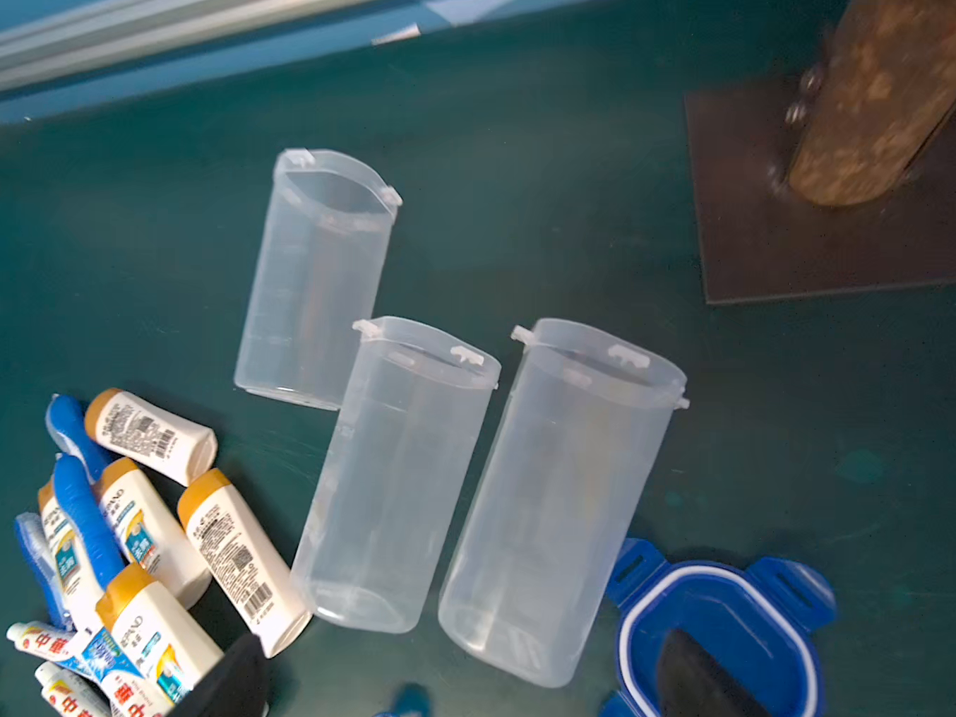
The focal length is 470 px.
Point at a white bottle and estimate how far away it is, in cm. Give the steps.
Pixel: (250, 571)
Edge pixels: (192, 483), (295, 638)
Size in pixels = √((295 − 192)² + (638 − 483)²) = 186 px
Actual size ≈ 12.2 cm
Distance from the camera = focal length × actual size / size in pixels = 470 × 12.2 / 186 = 30.8 cm
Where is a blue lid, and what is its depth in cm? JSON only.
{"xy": [749, 612], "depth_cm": 22.8}
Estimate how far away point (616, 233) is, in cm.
30.4
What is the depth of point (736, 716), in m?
0.071
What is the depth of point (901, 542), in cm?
22.0
